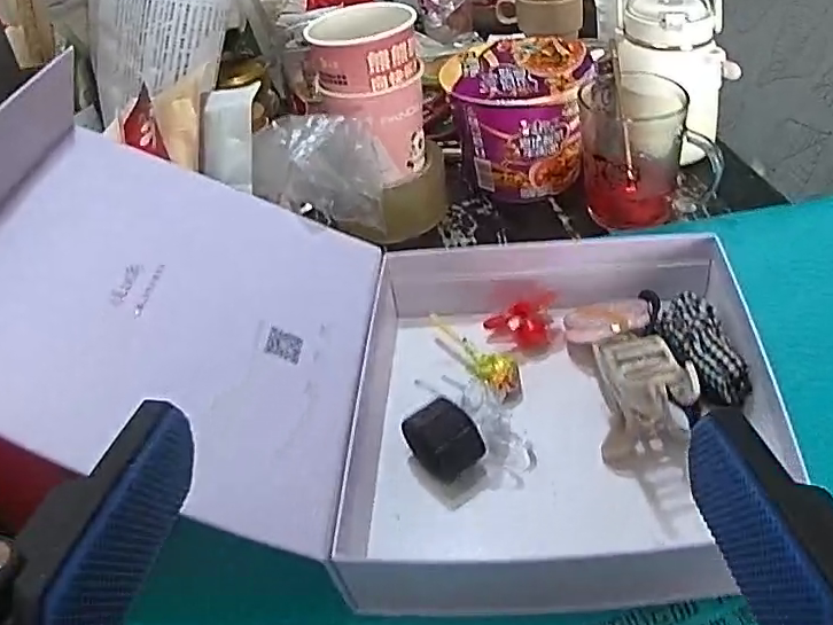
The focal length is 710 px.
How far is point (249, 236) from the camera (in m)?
0.408
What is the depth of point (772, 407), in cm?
32.7
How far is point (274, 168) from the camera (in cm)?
45.9
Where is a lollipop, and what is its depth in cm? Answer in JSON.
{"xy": [490, 375], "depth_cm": 40.6}
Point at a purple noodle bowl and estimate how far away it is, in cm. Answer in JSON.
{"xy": [523, 117], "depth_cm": 55.4}
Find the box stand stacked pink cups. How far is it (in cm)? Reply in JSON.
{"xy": [363, 80], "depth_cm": 50.9}
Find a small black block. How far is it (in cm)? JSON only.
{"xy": [440, 440], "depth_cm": 35.2}
